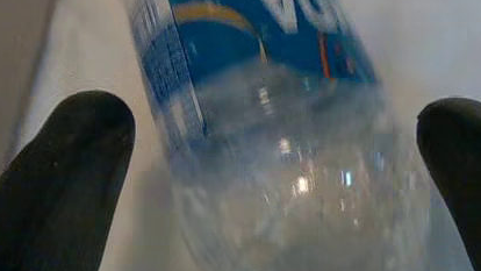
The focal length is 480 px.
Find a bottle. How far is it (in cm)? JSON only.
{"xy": [299, 182], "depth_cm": 9.5}
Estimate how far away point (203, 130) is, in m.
0.103
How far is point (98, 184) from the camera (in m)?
0.081
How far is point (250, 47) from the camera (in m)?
0.106
